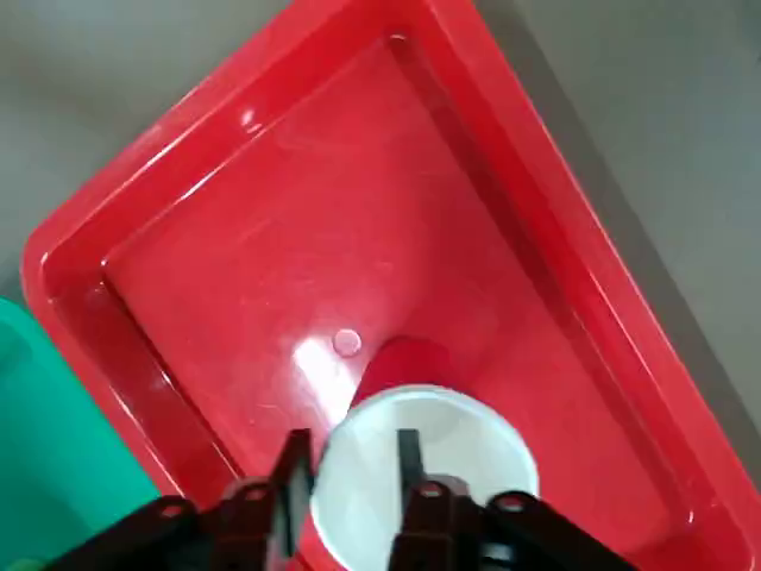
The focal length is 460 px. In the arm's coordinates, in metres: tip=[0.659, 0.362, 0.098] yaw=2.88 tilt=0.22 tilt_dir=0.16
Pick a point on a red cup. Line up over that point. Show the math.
Red cup: at (476, 446)
Going straight down, the gripper lands at: (356, 448)
Offset right in the image ≈ 0.039 m
Offset up in the image ≈ 0.013 m
Image right, in the arm's axes = (cos(yaw), sin(yaw)) = (cos(2.88), sin(2.88)) = (-0.966, 0.259)
Image up, in the arm's axes = (-sin(yaw), cos(yaw)) = (-0.259, -0.966)
Move = offset right × image right + offset up × image up = 0.039 × (-0.966, 0.259) + 0.013 × (-0.259, -0.966) = (-0.041, -0.002) m
Target = tip + move = (0.659, 0.362) + (-0.041, -0.002) = (0.618, 0.360) m
Length of the move = √((-0.041)² + (-0.002)²) = 0.041 m
Lined up to begin with (within 0.02 m)? 0.041 ≥ 0.02, so no
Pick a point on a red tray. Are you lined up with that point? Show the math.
Red tray: at (296, 237)
Going straight down, the gripper lands at: (356, 448)
Offset right in the image ≈ -0.052 m
Offset up in the image ≈ 0.063 m
Image right, in the arm's axes = (cos(yaw), sin(yaw)) = (cos(2.88), sin(2.88)) = (-0.966, 0.259)
Image up, in the arm's axes = (-sin(yaw), cos(yaw)) = (-0.259, -0.966)
Move = offset right × image right + offset up × image up = -0.052 × (-0.966, 0.259) + 0.063 × (-0.259, -0.966) = (0.034, -0.074) m
Target = tip + move = (0.659, 0.362) + (0.034, -0.074) = (0.693, 0.288) m
Length of the move = √(0.034² + (-0.074)²) = 0.081 m
Lined up (within 0.02 m)? 0.081 ≥ 0.02, so no
